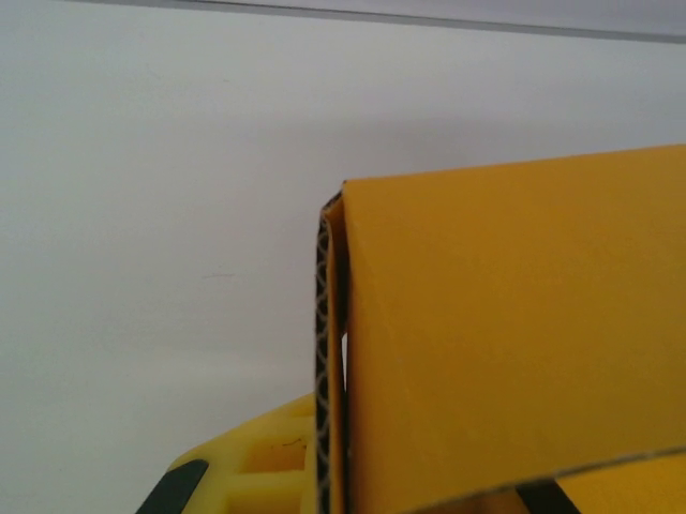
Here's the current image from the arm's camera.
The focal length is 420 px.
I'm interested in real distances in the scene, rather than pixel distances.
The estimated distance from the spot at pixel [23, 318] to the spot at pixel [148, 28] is 27.2 centimetres.
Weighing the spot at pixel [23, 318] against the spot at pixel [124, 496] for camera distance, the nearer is the spot at pixel [124, 496].
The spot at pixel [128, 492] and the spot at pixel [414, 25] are 45.0 centimetres apart.
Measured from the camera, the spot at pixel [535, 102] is 38.7 centimetres away.
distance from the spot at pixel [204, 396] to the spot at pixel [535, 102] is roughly 37.3 centimetres
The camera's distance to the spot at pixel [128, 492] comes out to 21.4 centimetres.
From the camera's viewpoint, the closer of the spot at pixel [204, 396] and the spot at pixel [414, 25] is the spot at pixel [204, 396].
